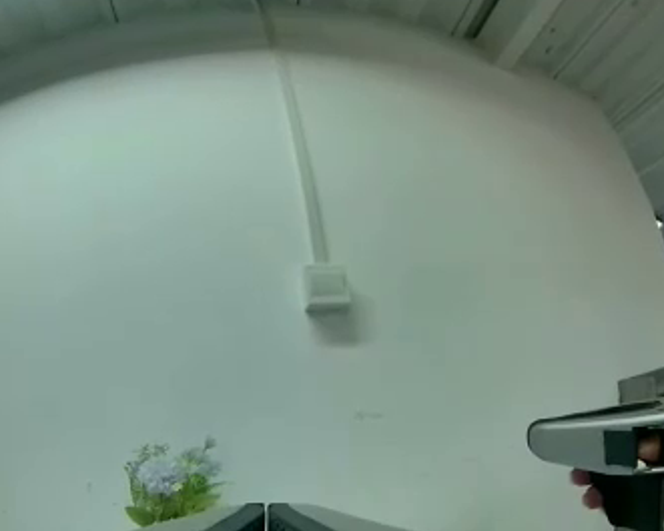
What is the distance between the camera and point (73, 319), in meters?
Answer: ~0.467 m.
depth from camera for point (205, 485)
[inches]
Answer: ~12.8 in.
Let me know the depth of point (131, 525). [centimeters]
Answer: ~33.3 cm.
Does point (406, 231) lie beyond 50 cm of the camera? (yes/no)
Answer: Yes.
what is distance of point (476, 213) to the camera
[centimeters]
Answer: ~84.6 cm.
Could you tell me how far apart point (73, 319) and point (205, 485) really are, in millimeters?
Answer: ~438 mm.
